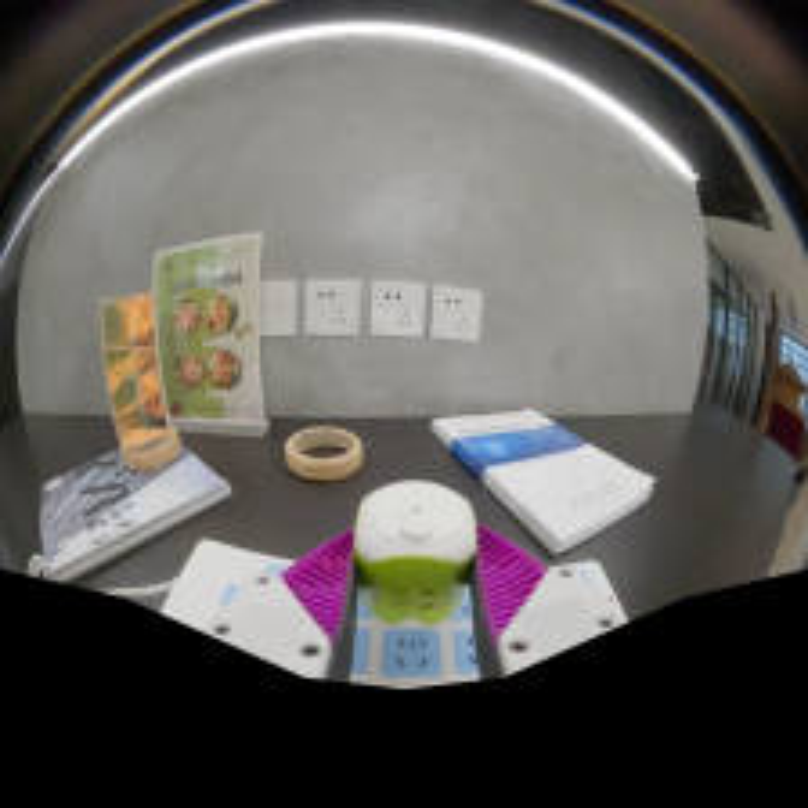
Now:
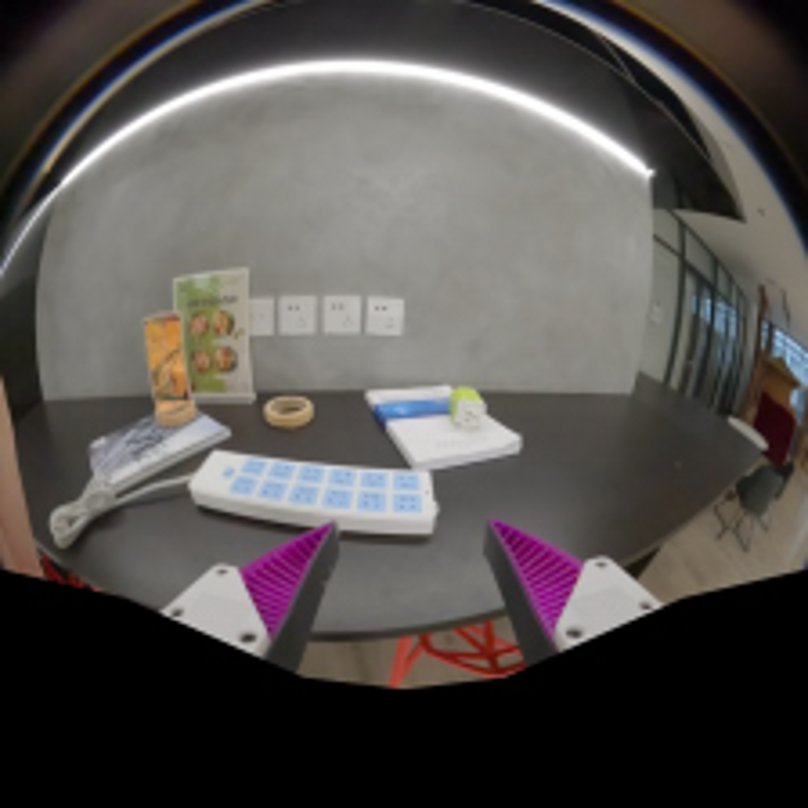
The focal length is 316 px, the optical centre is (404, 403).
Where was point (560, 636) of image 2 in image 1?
on the gripper
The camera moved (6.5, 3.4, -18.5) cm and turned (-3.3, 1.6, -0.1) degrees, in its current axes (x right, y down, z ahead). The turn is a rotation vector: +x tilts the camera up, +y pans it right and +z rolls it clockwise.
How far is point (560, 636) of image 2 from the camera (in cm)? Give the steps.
Match in image 1: it moves with the camera, so can't triangulate
Depth ≈ 5.7 cm
